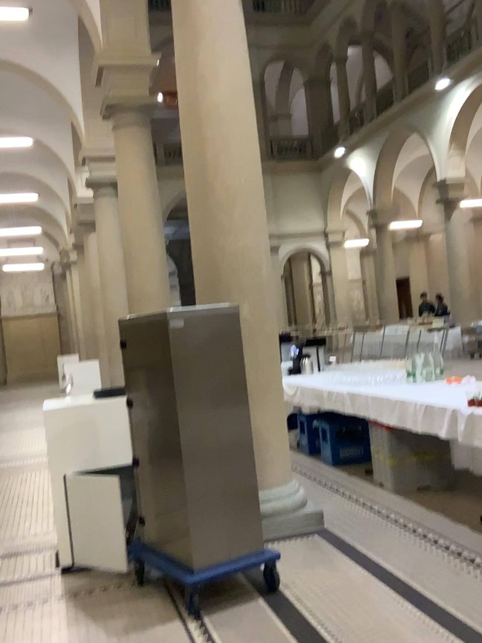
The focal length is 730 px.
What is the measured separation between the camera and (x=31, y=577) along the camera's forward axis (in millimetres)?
4251

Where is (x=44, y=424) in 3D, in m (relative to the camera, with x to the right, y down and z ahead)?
(-1.20, 0.63, 4.43)

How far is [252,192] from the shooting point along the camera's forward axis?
15.7ft

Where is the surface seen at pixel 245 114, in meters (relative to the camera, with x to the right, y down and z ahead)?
(0.03, -1.36, 4.83)

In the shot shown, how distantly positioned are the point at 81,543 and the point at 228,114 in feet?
9.35

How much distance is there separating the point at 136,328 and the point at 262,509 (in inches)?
62.1

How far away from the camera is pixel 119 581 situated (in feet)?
13.4

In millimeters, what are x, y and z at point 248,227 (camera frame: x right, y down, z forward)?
(50, -618, 4779)

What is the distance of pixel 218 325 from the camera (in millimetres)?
3648

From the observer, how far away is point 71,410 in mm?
4450

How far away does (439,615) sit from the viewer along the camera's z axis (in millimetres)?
3180

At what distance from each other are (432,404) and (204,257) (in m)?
1.76

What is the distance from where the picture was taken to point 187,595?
3.62 m

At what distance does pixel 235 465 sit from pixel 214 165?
206cm

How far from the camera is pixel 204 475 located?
3.57 metres

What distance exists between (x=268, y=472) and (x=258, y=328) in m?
0.97

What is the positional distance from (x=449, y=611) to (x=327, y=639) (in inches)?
23.1

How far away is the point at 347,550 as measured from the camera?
4.21 m
